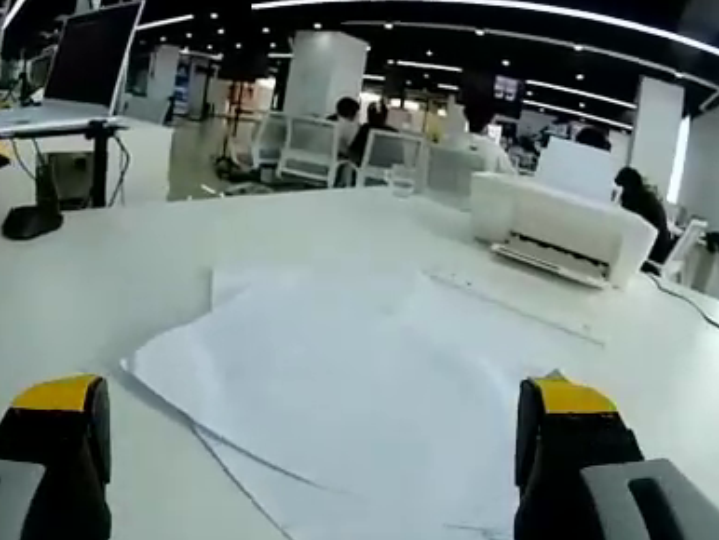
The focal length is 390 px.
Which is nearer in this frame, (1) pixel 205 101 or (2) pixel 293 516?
(2) pixel 293 516

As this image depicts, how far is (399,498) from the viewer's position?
21.1cm

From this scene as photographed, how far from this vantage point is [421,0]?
3.76 metres

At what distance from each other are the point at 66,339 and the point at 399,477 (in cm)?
27.1

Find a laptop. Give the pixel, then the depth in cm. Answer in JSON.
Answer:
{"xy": [79, 79], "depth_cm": 58.1}

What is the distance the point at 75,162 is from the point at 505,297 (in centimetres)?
215.2

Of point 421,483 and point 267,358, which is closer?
point 421,483

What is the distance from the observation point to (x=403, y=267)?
593mm

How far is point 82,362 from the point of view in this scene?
0.24m

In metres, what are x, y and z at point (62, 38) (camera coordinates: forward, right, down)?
(0.600, -0.692, -0.522)

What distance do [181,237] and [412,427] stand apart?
1.343ft

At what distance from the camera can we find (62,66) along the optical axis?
0.60 m

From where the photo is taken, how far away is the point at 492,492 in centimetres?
22.1

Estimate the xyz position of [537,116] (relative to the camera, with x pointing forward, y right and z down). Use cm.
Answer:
(495.6, 264.1, -209.2)

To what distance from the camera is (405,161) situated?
9.141 ft

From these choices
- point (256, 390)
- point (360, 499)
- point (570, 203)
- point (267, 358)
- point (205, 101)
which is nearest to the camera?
point (360, 499)

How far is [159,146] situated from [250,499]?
6.822 ft

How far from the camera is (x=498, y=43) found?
183.92 inches
